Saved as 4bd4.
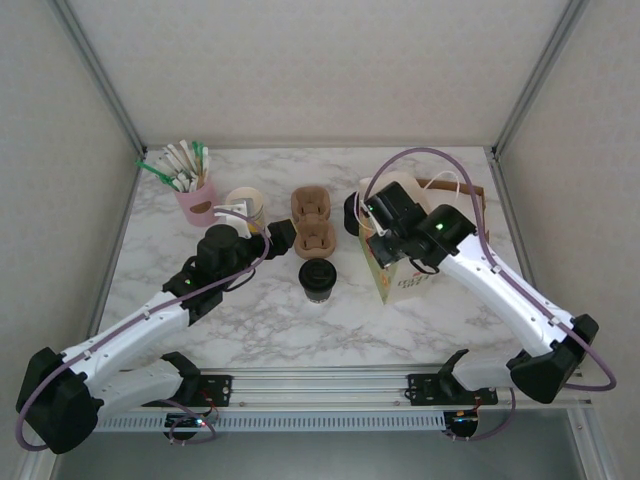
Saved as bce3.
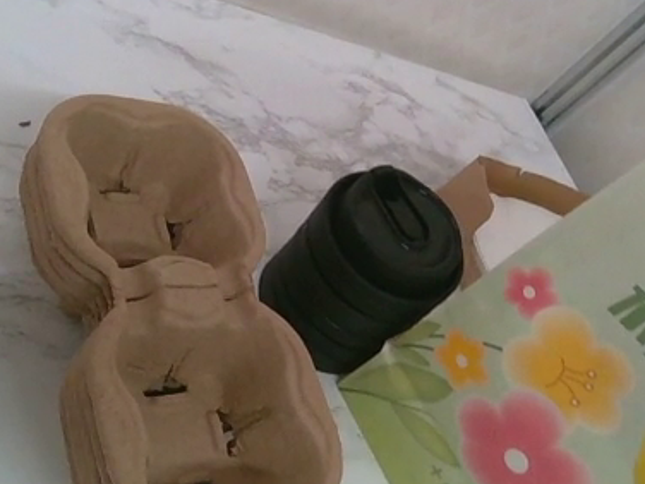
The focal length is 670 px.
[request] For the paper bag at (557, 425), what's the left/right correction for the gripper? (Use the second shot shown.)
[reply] 0.115 meters to the right
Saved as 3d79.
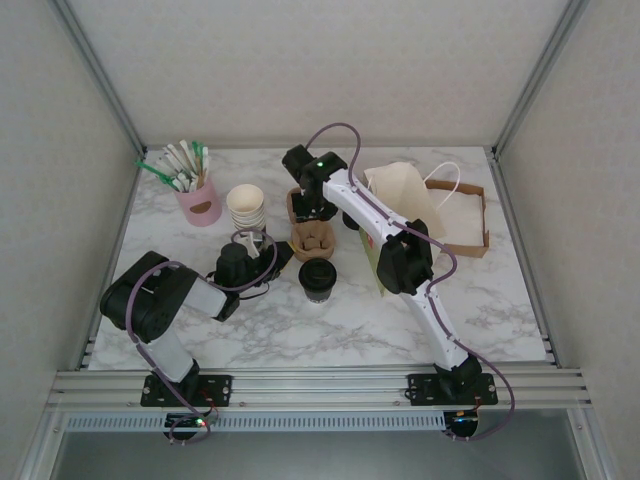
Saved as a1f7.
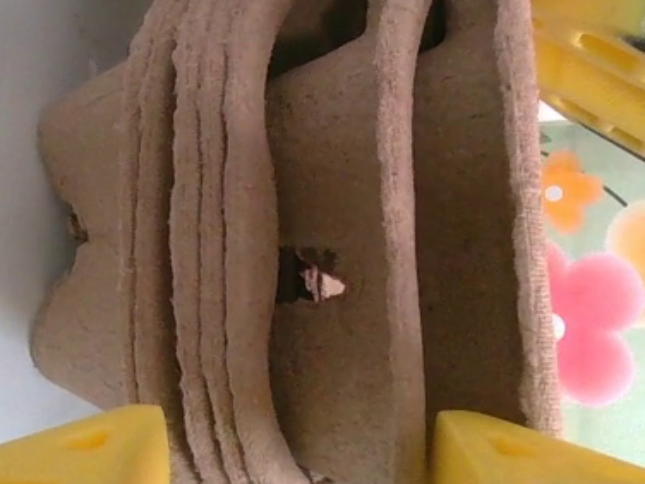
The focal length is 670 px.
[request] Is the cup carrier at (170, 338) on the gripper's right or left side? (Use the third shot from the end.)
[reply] left
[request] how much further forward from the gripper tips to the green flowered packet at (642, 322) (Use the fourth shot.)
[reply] about 0.132 meters
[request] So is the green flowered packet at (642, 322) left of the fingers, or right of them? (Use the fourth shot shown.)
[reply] right
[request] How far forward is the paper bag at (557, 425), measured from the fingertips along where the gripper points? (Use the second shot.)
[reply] about 0.156 meters
